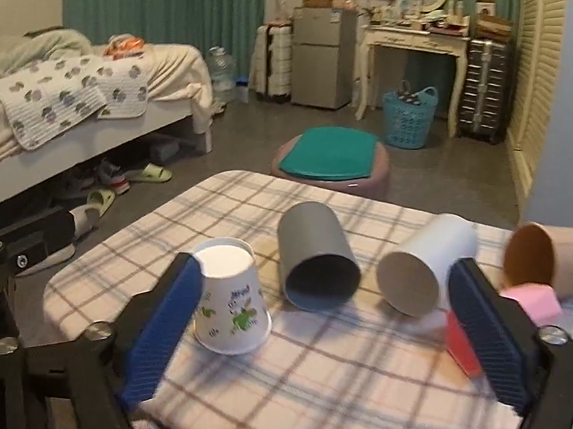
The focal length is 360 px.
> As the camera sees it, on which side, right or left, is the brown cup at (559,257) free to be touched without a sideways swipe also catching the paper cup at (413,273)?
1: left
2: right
2: right
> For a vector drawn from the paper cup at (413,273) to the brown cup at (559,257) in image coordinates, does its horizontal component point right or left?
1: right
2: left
1: right
